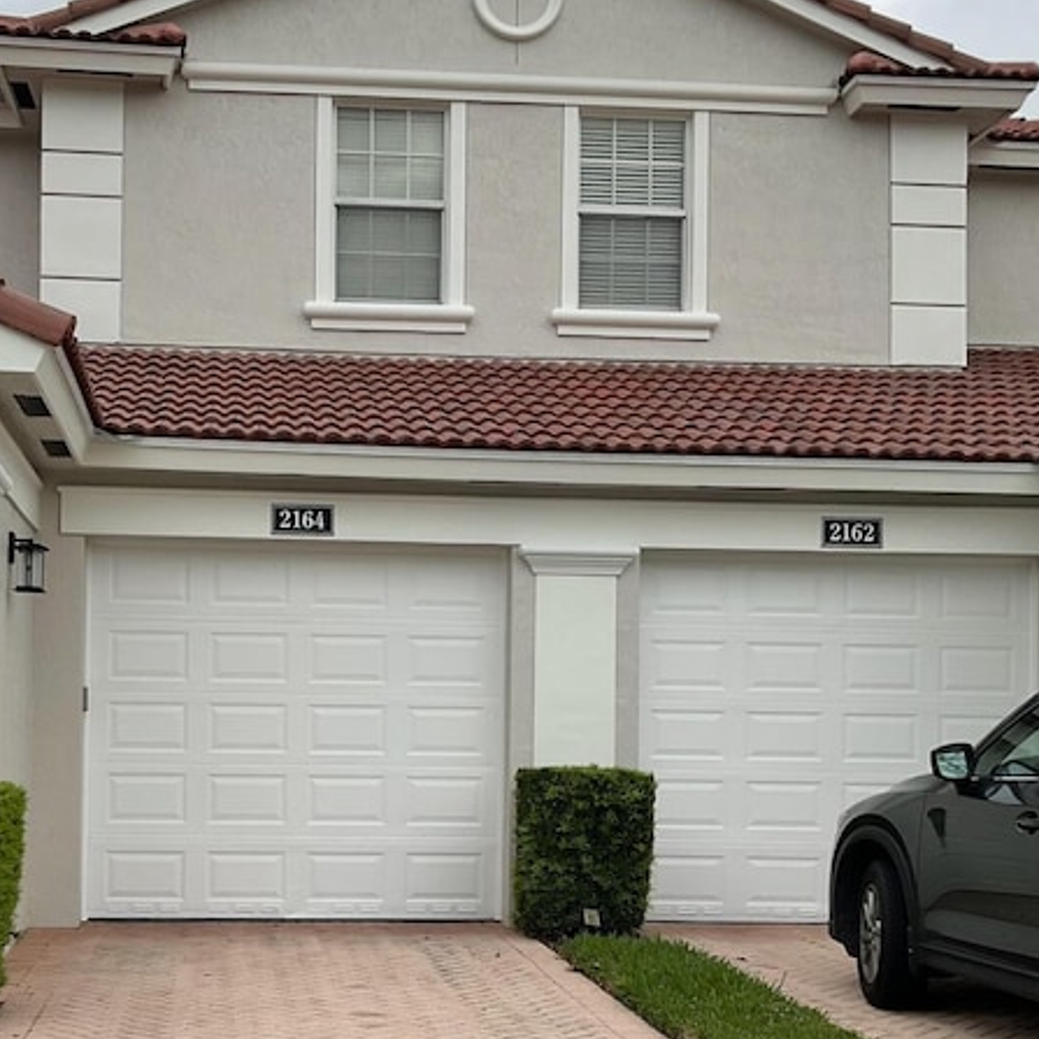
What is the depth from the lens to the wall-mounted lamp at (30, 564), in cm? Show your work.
Opposite edges: (26, 535), (26, 595)
Real size across the line of sight: about 37.7 cm
Apparent size = 595 - 535 = 60 px
Focal length: about 1640 px
Depth = focal length * real size / apparent size = 1640 * 37.7 / 60 = 1030.5 cm
